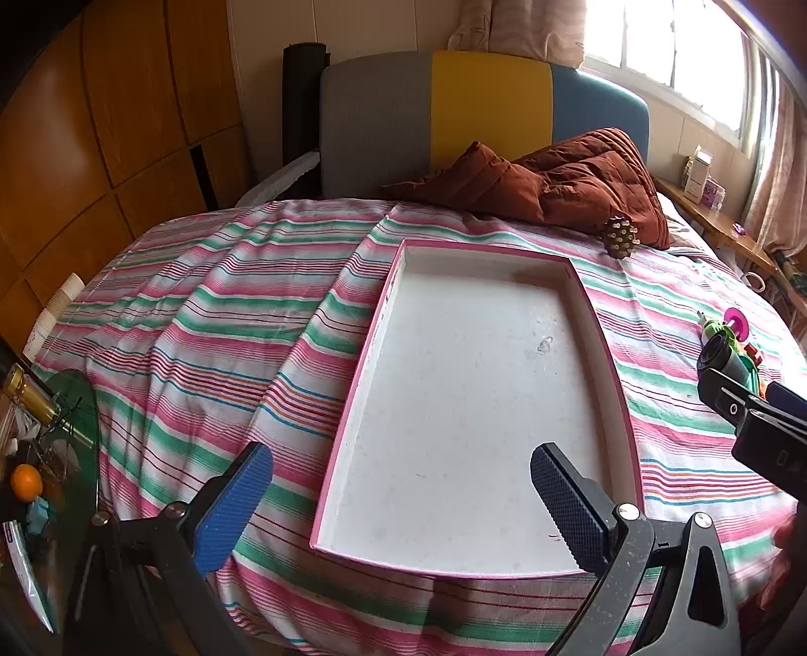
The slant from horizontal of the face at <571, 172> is 23°.
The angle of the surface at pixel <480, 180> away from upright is 10°.
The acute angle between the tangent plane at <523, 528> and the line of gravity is 89°.
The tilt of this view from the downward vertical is 46°.
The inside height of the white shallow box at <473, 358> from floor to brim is 2.4 centimetres.
